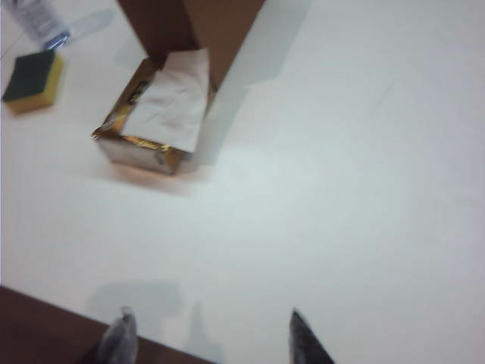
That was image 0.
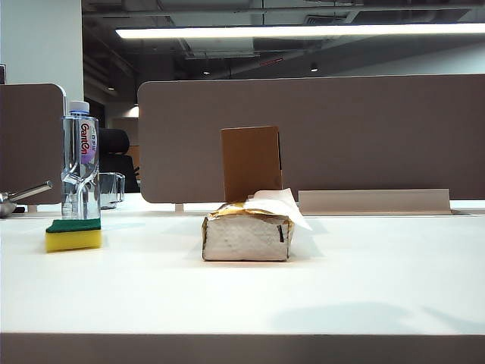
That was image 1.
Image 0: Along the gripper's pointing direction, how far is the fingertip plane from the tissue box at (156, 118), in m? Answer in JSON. {"answer_m": 0.32}
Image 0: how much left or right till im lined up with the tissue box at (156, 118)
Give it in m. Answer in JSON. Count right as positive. {"right_m": -0.10}
